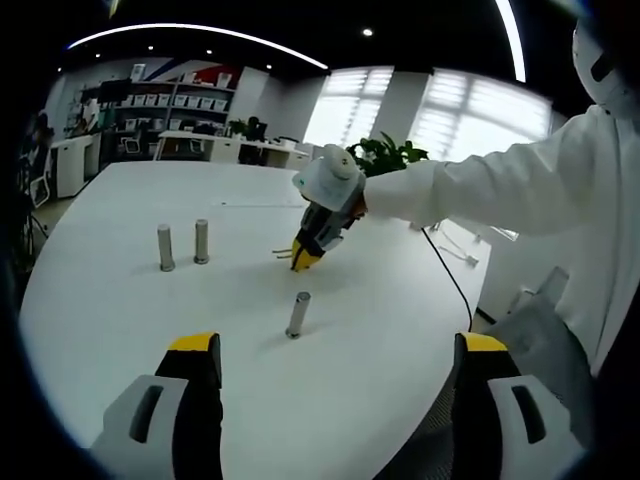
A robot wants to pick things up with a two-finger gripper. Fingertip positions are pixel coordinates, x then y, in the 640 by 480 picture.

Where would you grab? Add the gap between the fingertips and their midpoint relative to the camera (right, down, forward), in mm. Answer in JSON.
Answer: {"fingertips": [[188, 240], [214, 241]], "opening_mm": 40, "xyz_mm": [-195, -2, 269]}

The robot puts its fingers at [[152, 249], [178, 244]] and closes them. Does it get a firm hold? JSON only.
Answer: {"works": true}

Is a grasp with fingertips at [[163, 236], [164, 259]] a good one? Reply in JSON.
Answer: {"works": true}

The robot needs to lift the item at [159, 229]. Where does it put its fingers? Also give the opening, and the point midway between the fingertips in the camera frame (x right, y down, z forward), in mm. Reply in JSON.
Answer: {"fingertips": [[152, 248], [178, 245]], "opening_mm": 42, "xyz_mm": [-232, 6, 223]}

